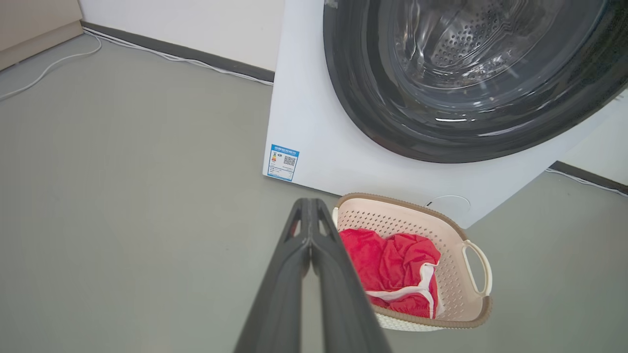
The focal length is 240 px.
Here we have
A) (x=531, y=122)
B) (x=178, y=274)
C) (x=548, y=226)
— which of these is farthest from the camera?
(x=548, y=226)

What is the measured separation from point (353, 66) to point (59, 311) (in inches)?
27.42

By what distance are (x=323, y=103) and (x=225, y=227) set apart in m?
0.377

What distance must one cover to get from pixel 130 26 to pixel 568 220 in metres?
1.916

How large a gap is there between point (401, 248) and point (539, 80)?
421 mm

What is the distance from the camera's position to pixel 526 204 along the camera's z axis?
0.861m

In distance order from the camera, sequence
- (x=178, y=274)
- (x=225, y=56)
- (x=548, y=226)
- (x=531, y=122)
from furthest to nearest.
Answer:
(x=225, y=56), (x=548, y=226), (x=178, y=274), (x=531, y=122)

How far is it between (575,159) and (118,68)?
76.44 inches

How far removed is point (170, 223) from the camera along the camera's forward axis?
0.563m

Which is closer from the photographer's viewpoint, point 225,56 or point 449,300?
point 449,300

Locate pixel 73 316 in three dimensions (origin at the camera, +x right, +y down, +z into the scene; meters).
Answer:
(-0.435, 0.270, 0.410)

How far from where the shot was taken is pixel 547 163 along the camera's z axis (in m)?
0.518

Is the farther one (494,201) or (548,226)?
(548,226)

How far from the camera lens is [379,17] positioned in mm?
386

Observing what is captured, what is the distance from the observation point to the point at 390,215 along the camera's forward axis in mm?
574

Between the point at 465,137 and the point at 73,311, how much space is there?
0.820 meters

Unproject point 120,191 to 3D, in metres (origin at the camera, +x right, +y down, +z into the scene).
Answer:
(-0.476, 0.057, 0.584)

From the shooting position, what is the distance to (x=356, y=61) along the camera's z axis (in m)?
0.422

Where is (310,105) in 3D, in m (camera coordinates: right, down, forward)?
(-0.005, -0.136, 0.514)

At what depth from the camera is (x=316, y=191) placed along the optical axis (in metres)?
0.697

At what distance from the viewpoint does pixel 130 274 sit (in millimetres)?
477

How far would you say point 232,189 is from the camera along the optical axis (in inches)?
25.90
